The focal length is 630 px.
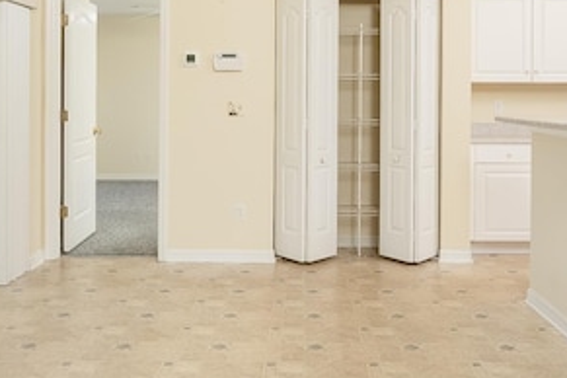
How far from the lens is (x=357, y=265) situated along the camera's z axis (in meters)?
4.99

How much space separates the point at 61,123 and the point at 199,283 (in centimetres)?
177

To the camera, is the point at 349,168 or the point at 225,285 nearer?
the point at 225,285

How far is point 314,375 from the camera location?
3044 mm

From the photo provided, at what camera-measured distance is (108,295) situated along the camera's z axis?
4.26 m

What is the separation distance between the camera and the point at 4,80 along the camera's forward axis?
431 centimetres

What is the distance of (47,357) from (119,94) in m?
6.78

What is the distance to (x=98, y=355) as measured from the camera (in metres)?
3.29

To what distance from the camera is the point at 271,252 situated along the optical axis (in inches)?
200

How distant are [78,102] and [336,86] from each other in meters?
2.19

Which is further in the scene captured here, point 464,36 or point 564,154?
point 464,36

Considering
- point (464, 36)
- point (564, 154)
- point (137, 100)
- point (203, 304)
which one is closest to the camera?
point (564, 154)

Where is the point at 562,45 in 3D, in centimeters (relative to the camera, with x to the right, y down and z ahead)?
(237, -122, 517)

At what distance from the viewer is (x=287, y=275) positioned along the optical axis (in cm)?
472

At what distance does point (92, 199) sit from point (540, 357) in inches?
162

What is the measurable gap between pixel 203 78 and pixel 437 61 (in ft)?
6.11

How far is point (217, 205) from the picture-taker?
5064 millimetres

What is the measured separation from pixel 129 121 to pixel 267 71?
5.16 m

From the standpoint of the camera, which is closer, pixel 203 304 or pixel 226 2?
pixel 203 304

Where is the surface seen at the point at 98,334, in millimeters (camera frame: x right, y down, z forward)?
(-1002, 773, 3577)

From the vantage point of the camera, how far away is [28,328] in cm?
367

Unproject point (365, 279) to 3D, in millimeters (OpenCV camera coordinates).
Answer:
(594, 635, 4622)

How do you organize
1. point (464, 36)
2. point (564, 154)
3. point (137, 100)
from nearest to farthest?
point (564, 154) < point (464, 36) < point (137, 100)
